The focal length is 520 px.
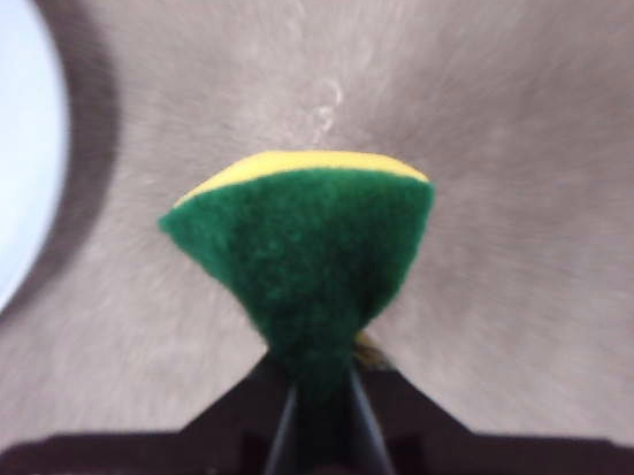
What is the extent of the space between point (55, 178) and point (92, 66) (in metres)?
0.05

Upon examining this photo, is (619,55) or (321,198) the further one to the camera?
(619,55)

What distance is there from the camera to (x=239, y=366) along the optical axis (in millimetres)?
210

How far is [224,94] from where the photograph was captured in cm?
21.5

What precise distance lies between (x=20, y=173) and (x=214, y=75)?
0.278 ft

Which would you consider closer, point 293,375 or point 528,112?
point 293,375

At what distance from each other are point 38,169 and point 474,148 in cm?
17.4

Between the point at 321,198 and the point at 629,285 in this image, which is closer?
the point at 321,198

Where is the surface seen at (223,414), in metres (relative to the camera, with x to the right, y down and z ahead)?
(-0.015, 0.029, 0.085)

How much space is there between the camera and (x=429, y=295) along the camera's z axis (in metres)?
0.21

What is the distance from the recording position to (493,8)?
22.1cm

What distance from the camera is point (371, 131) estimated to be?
21.6cm

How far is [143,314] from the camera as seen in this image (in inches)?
8.29

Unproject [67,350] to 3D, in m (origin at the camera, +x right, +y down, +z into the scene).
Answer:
(-0.099, 0.045, 0.209)

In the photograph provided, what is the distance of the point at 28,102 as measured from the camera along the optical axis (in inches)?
7.95

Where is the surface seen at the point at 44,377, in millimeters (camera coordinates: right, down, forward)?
(-108, 56, 209)

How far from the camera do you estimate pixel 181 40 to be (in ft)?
0.71

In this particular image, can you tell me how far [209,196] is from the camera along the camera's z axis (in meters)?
0.11

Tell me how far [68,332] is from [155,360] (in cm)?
3.7

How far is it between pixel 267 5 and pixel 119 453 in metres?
0.19

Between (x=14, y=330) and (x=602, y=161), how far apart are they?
0.821ft
